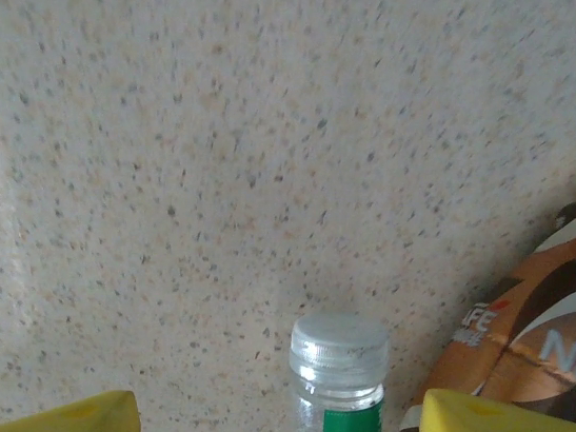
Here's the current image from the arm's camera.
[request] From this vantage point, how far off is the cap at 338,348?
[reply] 15.6 cm
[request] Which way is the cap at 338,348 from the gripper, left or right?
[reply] right
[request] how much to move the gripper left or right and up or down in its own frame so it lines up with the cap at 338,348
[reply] right 2.3 cm; down 2.8 cm
